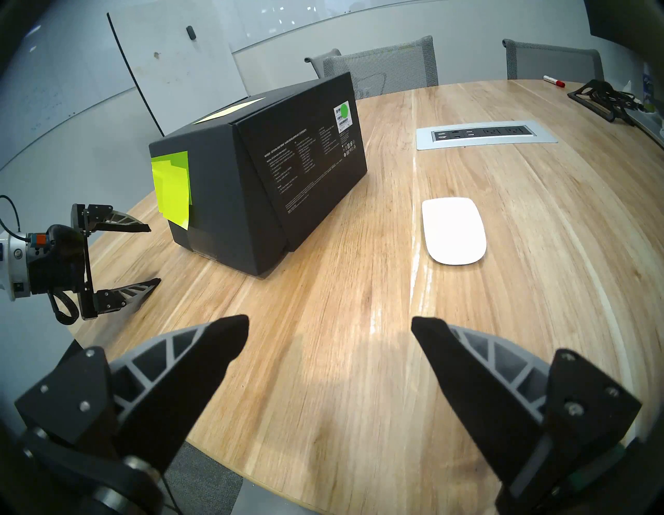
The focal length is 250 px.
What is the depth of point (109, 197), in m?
1.592
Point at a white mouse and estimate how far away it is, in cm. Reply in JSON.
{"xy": [455, 236], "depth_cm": 24.6}
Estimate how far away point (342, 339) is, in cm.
20.4
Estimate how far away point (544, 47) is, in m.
0.688
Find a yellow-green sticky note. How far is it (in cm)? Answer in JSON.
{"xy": [169, 169], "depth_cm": 30.6}
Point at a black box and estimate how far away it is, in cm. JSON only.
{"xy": [273, 165], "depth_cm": 25.4}
